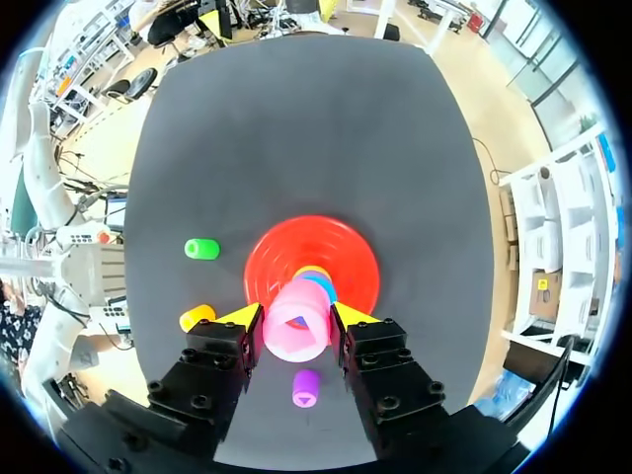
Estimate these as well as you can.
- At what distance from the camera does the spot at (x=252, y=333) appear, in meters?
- 0.081m
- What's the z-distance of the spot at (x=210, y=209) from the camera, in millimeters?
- 286mm
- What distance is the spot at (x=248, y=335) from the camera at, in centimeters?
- 7.7cm
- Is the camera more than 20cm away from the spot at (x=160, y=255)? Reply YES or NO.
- YES
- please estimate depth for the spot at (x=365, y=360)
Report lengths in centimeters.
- 6.4cm
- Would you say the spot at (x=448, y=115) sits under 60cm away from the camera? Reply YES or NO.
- YES
